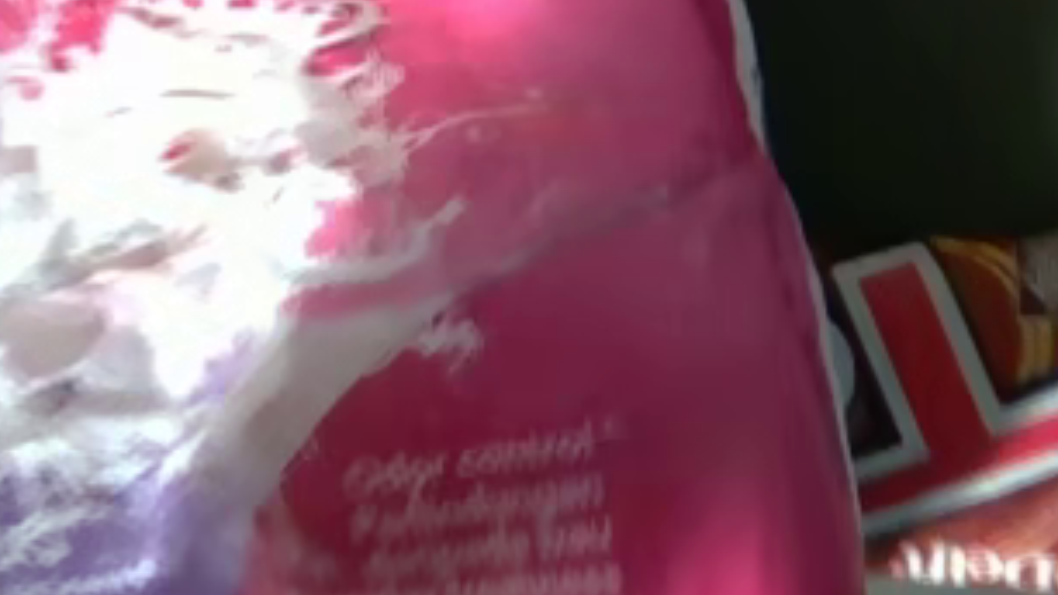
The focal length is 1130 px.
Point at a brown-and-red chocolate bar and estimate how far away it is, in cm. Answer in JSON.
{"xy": [1011, 340], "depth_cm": 13.7}
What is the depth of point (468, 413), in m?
0.099
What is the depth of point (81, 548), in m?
0.113
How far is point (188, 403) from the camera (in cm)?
10.6
